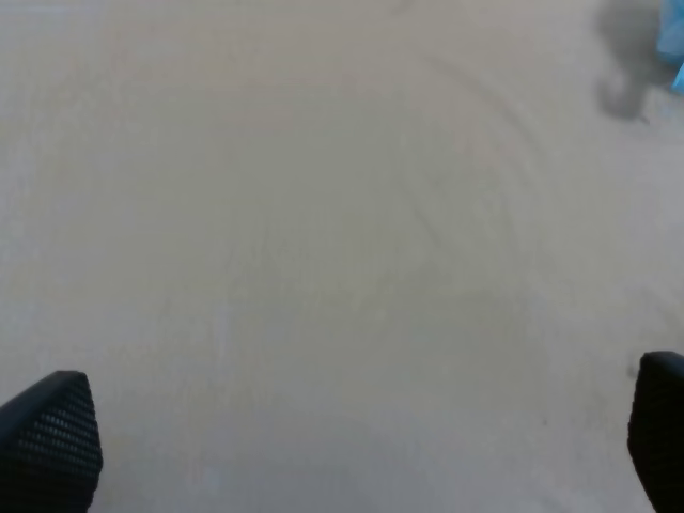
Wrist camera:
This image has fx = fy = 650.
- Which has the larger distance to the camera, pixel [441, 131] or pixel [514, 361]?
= pixel [441, 131]
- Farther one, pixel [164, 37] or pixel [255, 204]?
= pixel [164, 37]
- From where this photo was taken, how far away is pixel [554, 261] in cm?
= 42.7
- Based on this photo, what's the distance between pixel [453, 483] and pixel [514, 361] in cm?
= 8.2
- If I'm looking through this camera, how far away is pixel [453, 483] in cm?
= 34.6
